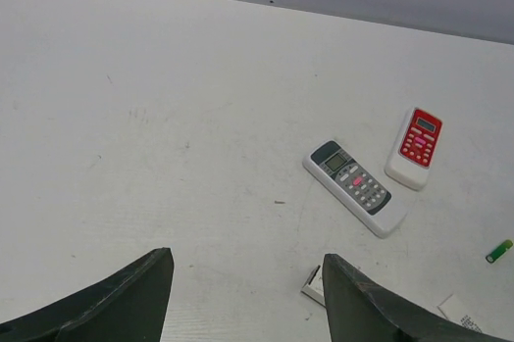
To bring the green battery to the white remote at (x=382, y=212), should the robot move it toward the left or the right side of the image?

left

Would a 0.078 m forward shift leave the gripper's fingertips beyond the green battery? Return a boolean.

false

